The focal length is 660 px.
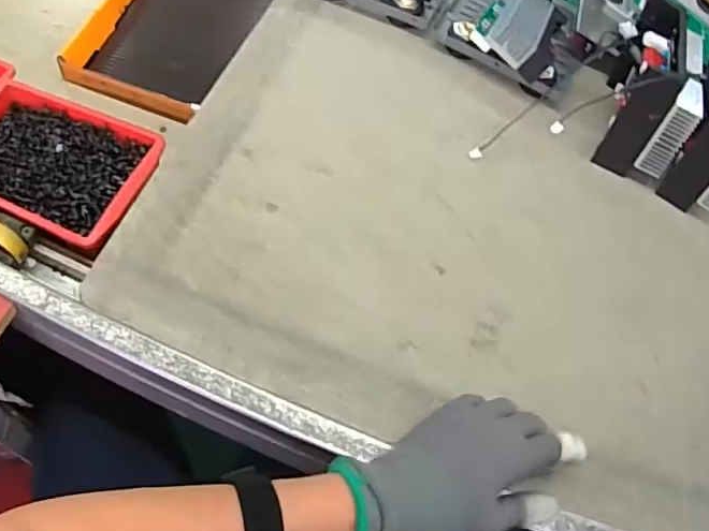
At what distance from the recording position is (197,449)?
69.3 centimetres

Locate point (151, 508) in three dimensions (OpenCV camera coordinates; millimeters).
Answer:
(-105, 136, 332)

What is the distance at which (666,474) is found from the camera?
47.0 cm

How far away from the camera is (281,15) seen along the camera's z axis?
0.649 metres

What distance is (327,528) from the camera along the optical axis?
1.126 ft

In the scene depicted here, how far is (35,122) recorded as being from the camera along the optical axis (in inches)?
22.10

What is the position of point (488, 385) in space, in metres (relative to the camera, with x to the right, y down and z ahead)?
(0.104, 0.090, 0.490)

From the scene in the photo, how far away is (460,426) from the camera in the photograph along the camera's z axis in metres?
0.413

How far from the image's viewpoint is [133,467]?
25.38 inches

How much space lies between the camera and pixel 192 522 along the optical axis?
1.088 ft

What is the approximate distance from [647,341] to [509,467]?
20.9 centimetres

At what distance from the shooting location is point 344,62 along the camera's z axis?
62.3 centimetres

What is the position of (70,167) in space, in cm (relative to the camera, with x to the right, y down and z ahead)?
(-25.2, -8.7, 54.6)
